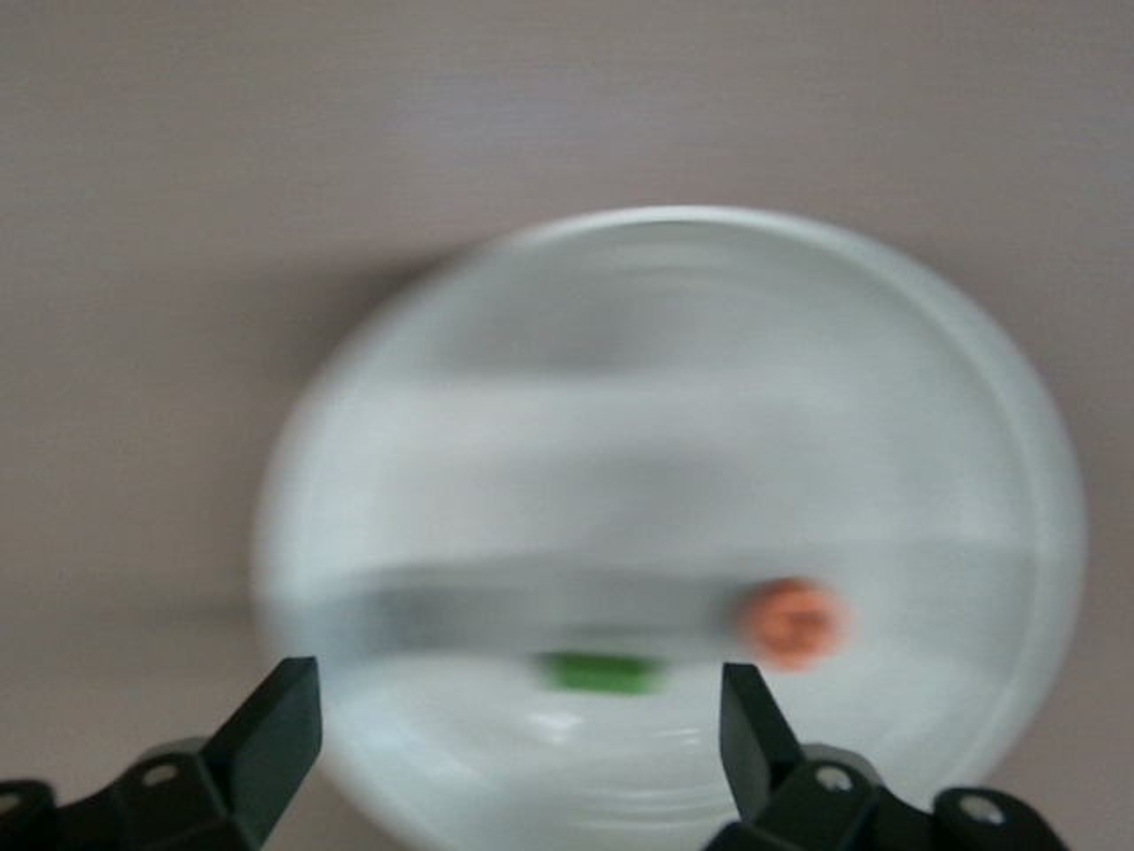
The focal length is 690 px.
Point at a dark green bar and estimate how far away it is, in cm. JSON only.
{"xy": [598, 671], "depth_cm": 19.6}
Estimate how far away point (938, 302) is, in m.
0.175
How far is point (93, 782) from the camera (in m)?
0.221
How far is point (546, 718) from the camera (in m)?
0.206
